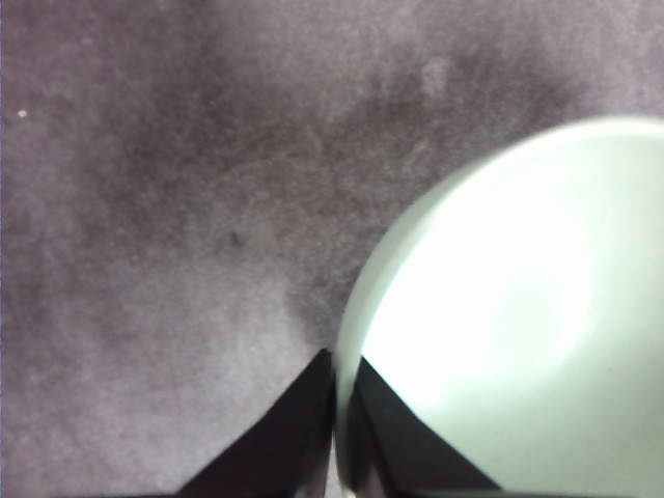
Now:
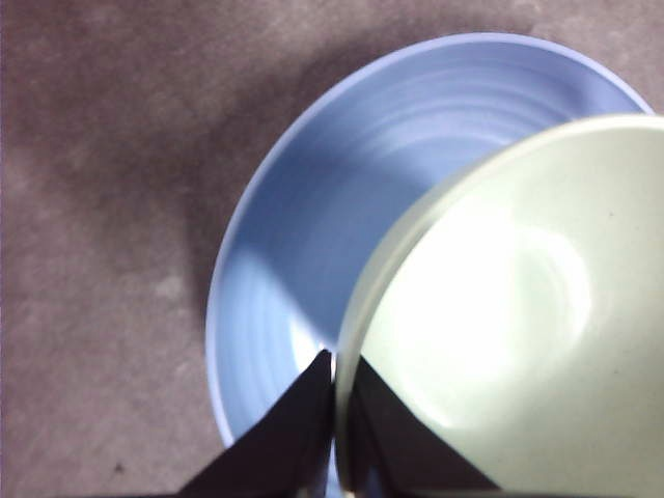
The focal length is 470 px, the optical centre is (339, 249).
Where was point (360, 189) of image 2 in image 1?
out of view
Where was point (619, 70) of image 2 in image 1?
out of view
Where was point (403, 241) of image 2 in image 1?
moved
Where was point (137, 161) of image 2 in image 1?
out of view
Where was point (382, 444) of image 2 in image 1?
on the gripper
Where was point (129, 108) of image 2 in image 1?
out of view
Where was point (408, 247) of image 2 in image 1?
moved
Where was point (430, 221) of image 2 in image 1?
moved
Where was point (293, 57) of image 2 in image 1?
out of view
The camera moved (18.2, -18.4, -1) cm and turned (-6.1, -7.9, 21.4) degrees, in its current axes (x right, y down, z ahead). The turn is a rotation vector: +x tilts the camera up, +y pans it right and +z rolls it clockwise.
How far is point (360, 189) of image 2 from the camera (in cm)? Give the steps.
In image 1: out of view, so can't triangulate
Estimated depth ≈ 17.7 cm
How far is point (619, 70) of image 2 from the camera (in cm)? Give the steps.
In image 1: out of view, so can't triangulate
Estimated depth ≈ 20.1 cm
